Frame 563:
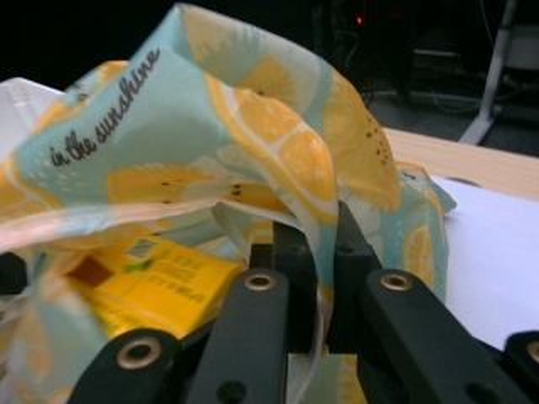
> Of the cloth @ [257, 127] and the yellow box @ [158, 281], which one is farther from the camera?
yellow box
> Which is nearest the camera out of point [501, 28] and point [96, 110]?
point [96, 110]
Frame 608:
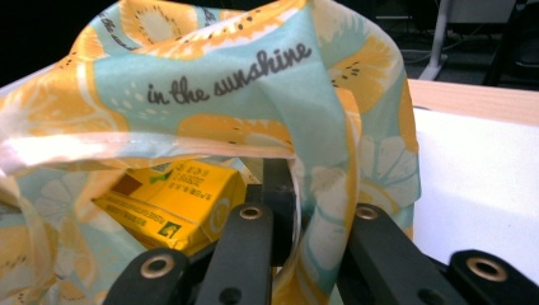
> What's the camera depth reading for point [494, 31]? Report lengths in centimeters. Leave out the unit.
141.5
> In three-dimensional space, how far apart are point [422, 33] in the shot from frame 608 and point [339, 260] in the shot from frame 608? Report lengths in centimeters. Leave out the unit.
202.1
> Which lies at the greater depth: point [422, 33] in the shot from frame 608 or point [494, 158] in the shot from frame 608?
point [422, 33] in the shot from frame 608
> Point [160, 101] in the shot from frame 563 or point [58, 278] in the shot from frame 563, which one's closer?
point [160, 101] in the shot from frame 563
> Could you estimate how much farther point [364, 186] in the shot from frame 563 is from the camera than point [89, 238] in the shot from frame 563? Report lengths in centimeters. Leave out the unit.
2.6
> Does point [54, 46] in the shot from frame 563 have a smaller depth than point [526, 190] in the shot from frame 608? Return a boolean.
false
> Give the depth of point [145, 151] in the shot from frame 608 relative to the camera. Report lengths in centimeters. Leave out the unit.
8.9
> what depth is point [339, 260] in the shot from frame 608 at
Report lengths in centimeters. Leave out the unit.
7.2
